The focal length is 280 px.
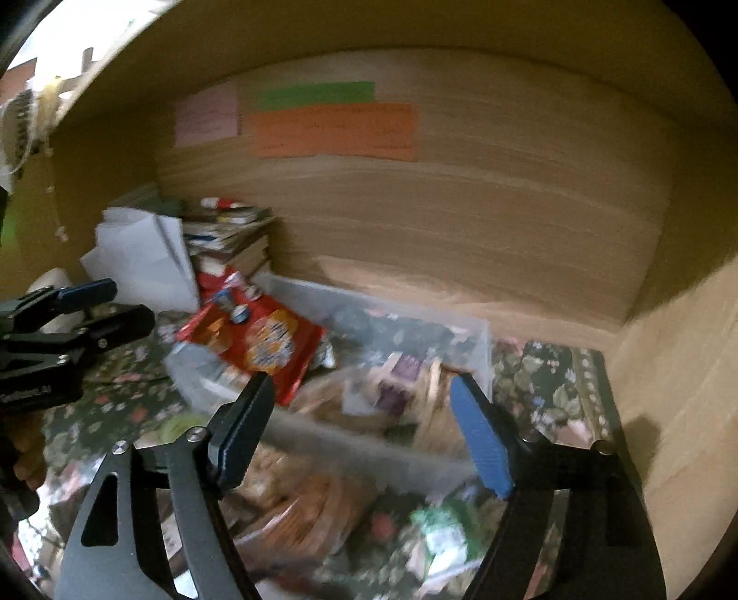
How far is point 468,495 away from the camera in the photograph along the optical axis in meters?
0.16

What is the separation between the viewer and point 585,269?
263 millimetres

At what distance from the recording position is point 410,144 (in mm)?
257

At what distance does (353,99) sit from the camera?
24.2 cm

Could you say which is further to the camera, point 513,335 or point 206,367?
point 513,335

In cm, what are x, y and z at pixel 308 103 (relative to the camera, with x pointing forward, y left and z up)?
(25.5, 6.1, 22.5)

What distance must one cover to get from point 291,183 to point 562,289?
1.187ft

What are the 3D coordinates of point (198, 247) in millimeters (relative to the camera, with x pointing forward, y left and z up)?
(287, 191, 68)

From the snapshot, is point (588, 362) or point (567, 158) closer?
point (567, 158)

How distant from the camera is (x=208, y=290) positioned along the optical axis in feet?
1.09

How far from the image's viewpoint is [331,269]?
0.38 m

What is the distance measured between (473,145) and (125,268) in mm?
463

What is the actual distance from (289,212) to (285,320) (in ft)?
0.55

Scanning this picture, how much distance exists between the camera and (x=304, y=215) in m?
0.34

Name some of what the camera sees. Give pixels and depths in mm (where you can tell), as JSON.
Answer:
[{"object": "purple-label coconut roll", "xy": [406, 374]}, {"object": "clear plastic bin", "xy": [351, 434]}, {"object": "red snack packet", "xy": [258, 337], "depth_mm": 236}]

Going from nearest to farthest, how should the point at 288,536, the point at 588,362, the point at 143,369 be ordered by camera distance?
1. the point at 288,536
2. the point at 588,362
3. the point at 143,369

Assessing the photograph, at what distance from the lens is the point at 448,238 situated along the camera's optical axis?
1.011 feet

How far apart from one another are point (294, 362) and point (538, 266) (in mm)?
287
